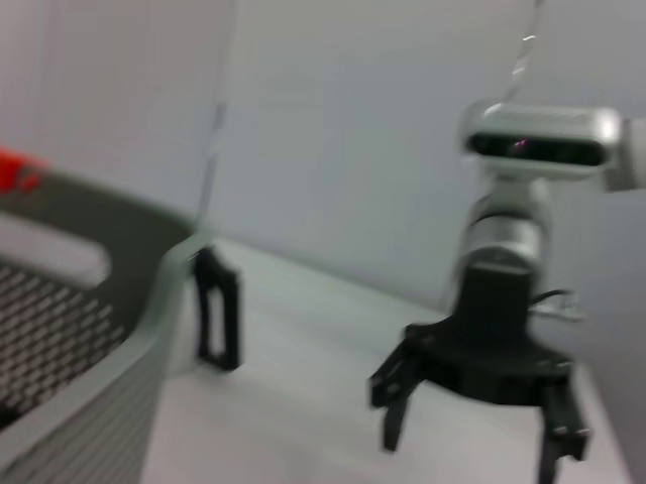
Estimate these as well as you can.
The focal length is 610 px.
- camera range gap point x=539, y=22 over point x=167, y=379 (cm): 27.6
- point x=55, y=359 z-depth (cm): 38.2
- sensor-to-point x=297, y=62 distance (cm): 88.1
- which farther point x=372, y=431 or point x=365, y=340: point x=365, y=340
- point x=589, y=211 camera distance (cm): 83.2
